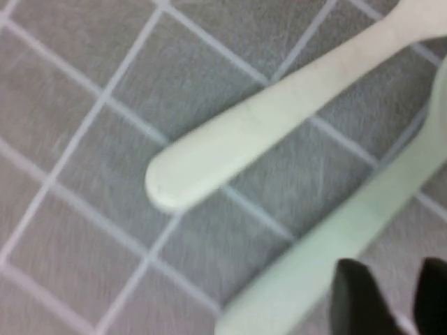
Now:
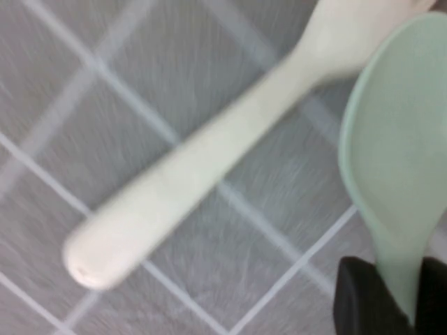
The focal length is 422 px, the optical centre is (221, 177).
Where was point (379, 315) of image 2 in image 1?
on the gripper
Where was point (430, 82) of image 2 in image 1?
out of view
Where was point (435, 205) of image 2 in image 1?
out of view
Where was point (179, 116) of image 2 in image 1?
[241, 44]
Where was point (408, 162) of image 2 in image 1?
out of view
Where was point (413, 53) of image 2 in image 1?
out of view
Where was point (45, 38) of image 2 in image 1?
out of view
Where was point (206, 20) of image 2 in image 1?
out of view
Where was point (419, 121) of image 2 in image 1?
out of view
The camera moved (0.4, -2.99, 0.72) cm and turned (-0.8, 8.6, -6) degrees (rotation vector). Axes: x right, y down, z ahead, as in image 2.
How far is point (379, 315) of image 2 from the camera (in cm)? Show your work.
Match in image 1: it moves with the camera, so can't triangulate
Depth by eye ≈ 8.7 cm
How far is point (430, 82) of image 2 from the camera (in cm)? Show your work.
Match in image 1: out of view, so can't triangulate
Depth by eye ≈ 11.6 cm
